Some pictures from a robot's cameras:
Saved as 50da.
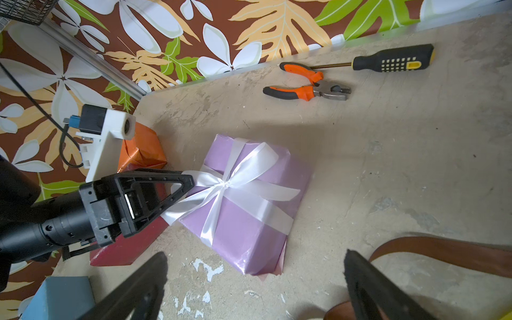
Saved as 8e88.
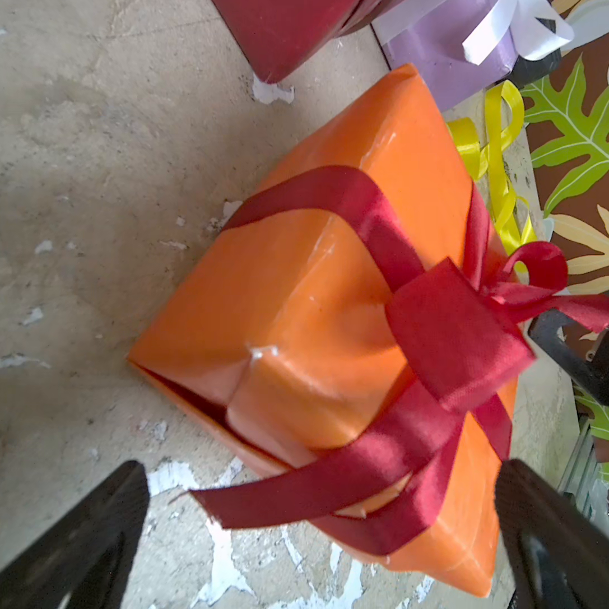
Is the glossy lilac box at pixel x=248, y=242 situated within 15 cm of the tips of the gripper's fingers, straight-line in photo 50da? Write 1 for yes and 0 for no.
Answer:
1
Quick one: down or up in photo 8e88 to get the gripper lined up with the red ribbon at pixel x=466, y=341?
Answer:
up
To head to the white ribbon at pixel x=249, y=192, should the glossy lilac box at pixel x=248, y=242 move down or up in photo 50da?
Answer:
up
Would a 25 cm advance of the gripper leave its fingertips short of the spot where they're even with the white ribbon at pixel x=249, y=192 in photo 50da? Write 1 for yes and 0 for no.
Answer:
0
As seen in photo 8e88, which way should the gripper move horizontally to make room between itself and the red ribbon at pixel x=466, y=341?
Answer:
left
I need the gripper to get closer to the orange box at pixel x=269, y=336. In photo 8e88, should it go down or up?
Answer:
up
